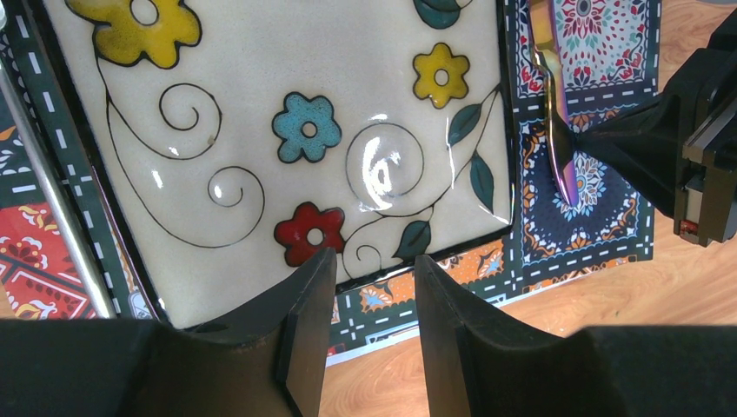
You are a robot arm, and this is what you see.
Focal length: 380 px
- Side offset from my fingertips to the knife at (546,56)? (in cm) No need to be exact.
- Right by 11 cm.
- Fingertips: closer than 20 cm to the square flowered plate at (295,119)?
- Yep.
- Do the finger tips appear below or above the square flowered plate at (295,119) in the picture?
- Below.
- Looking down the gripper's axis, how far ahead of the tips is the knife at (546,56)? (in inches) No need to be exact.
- Around 6 in.
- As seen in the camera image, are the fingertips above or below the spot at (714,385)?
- Above.
